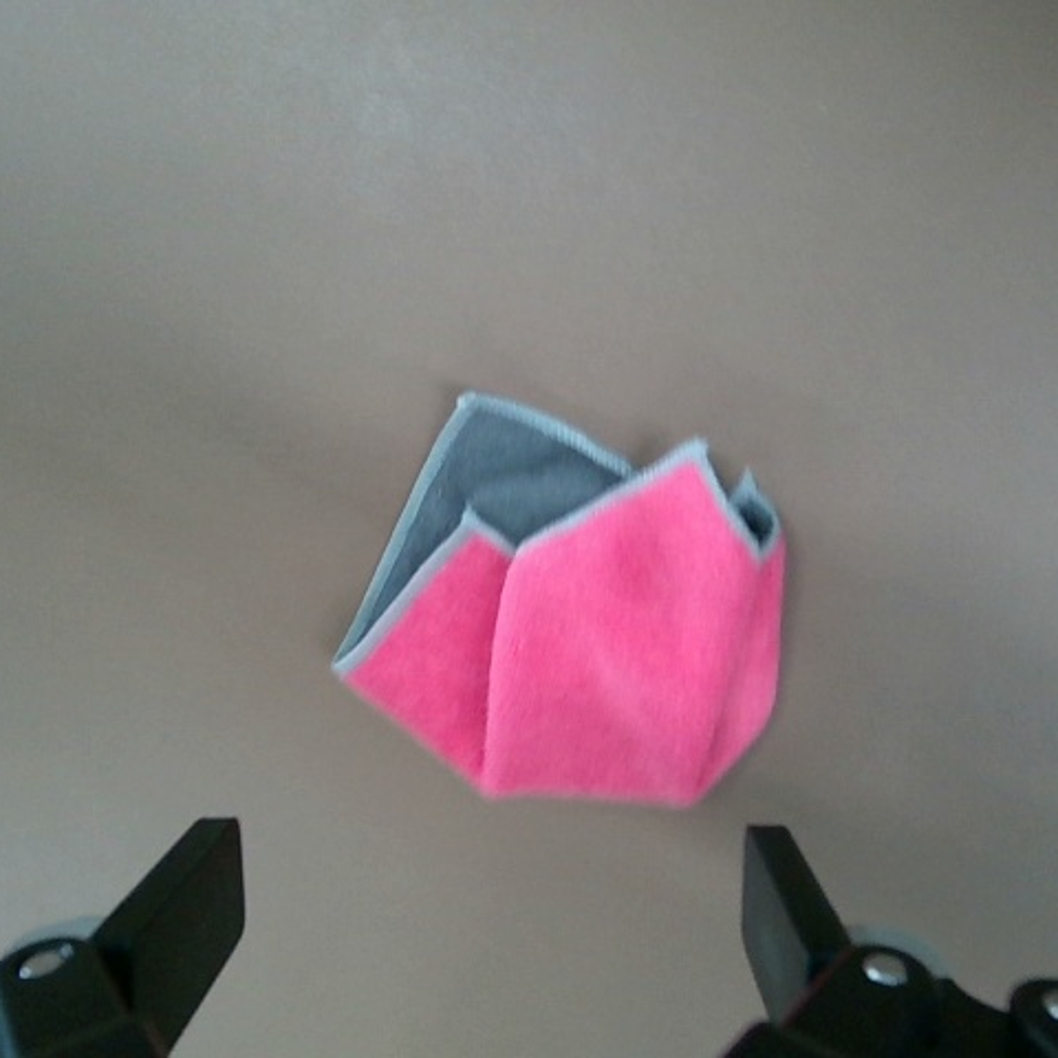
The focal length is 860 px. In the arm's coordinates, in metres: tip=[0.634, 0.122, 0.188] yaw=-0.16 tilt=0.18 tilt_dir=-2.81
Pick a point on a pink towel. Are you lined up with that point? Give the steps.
Pink towel: at (567, 627)
Going straight down, the gripper lands at: (592, 606)
Offset right in the picture ≈ -0.010 m
Offset up in the picture ≈ -0.009 m
Picture right, in the arm's axes = (cos(yaw), sin(yaw)) = (cos(-0.16), sin(-0.16)) = (0.987, -0.159)
Picture up, in the arm's axes = (-sin(yaw), cos(yaw)) = (0.159, 0.987)
Move = offset right × picture right + offset up × picture up = -0.010 × (0.987, -0.159) + (-0.009) × (0.159, 0.987) = (-0.011, -0.007) m
Target = tip + move = (0.634, 0.122) + (-0.011, -0.007) = (0.623, 0.115) m
Distance to move = √((-0.011)² + (-0.007)²) = 0.013 m
Lined up (within 0.02 m)? 0.013 < 0.02, so yes
